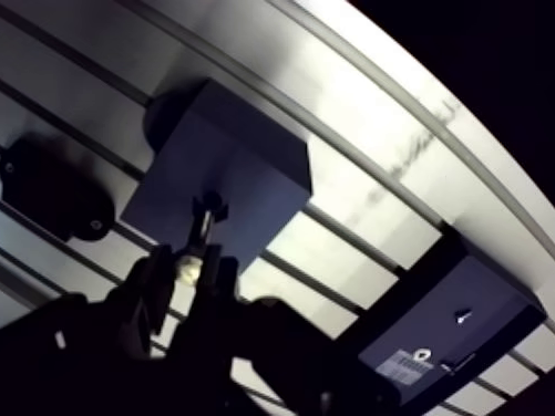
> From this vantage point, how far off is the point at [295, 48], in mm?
Roughly 240 millimeters
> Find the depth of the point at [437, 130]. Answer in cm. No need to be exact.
Roughly 27 centimeters
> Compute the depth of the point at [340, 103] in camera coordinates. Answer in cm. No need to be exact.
Roughly 26 centimeters
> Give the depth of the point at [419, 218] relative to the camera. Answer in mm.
Roughly 295 millimeters
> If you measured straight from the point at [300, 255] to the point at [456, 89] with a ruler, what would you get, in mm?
Roughly 165 millimeters
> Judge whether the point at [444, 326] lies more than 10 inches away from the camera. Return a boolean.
True
